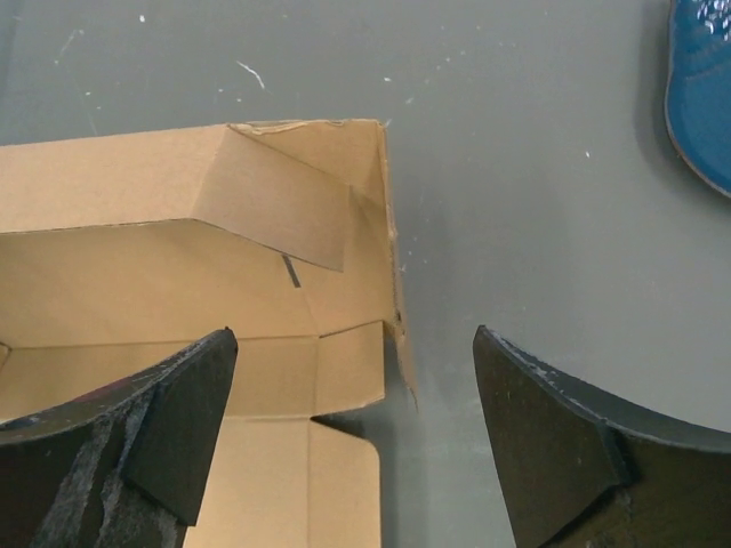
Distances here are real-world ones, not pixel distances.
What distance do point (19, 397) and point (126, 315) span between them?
109 mm

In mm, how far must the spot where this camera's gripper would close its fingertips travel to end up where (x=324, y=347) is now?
175

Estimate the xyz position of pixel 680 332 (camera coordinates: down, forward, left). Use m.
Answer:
(0.037, 0.302, -0.215)

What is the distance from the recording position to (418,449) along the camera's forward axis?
303 mm

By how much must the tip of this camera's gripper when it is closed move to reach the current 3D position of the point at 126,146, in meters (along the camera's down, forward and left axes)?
(-0.076, 0.039, 0.097)

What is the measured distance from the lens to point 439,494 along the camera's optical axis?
0.295m

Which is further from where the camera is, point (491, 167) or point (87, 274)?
point (491, 167)

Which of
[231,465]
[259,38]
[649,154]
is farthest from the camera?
[259,38]

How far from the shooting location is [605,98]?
351mm

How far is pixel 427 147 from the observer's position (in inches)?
14.10

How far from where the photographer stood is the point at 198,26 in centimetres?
41.6

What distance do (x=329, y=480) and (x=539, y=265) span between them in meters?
0.210

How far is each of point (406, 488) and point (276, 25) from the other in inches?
15.81

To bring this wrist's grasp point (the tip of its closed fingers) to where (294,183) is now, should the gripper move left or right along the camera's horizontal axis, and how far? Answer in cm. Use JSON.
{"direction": "left", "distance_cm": 2.8}

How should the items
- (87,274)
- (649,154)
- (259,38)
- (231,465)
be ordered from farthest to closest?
1. (259,38)
2. (649,154)
3. (231,465)
4. (87,274)

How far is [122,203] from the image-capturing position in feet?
0.562

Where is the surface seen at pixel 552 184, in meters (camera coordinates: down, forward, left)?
(-0.071, 0.339, -0.142)

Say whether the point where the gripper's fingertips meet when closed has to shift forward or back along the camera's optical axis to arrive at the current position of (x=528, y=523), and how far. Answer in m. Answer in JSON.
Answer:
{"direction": "back", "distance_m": 0.046}

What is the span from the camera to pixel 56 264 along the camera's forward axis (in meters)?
0.276

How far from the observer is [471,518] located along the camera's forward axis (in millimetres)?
289

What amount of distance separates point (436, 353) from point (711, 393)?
18.0cm

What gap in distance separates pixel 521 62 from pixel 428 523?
0.359 meters

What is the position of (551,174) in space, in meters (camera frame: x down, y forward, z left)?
(-0.080, 0.341, -0.142)

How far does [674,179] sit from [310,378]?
304 mm

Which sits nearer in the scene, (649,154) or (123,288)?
(123,288)

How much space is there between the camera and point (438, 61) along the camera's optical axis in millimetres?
377

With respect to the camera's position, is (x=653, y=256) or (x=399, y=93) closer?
(x=653, y=256)
